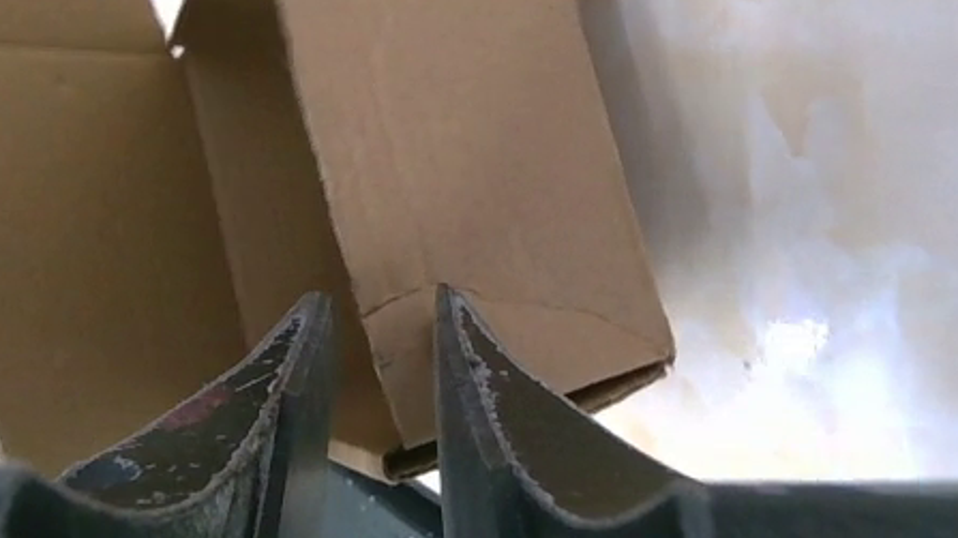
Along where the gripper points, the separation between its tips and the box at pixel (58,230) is 3 cm.
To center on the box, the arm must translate left.
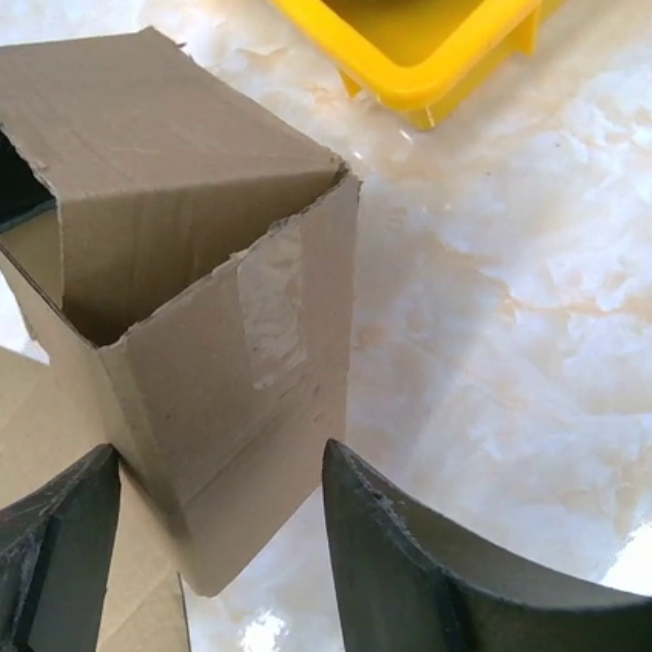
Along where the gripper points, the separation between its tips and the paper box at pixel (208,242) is 1 cm.
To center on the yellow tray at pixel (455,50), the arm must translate right.
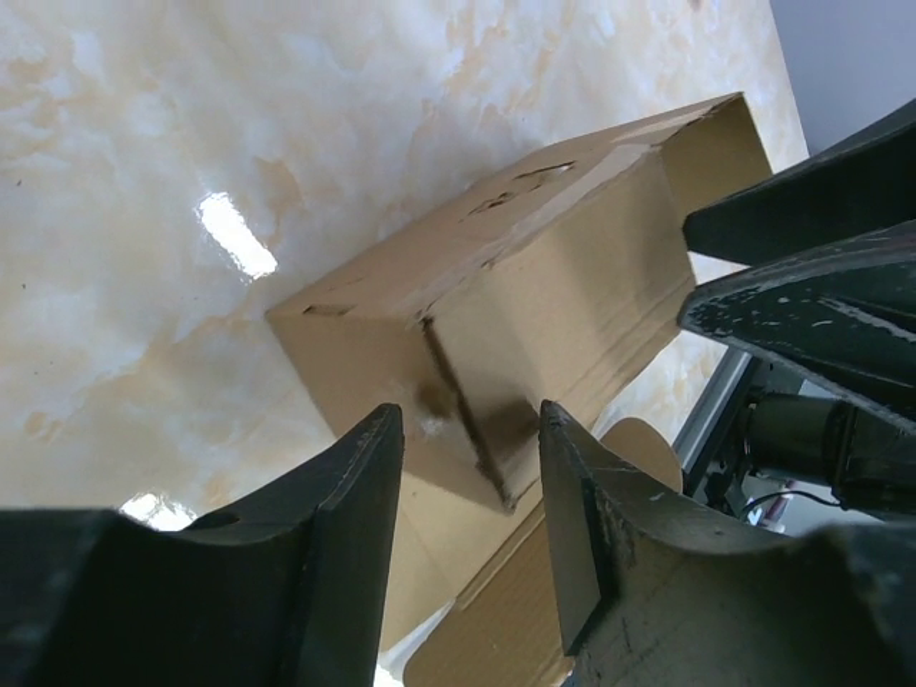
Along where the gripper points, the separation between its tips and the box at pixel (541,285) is 3 cm.
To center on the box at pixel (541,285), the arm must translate right.
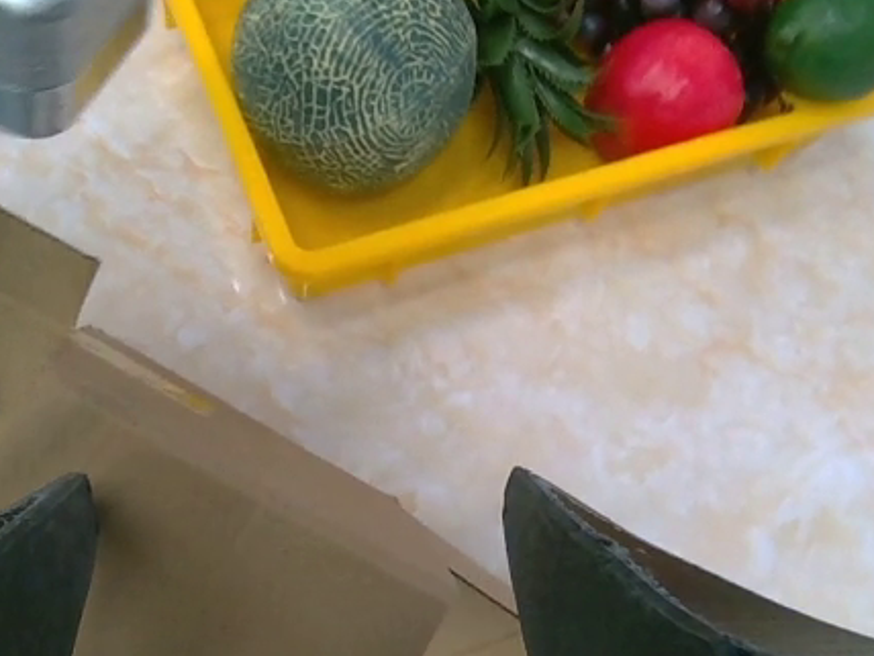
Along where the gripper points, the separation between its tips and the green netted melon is 25 cm.
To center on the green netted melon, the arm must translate right.
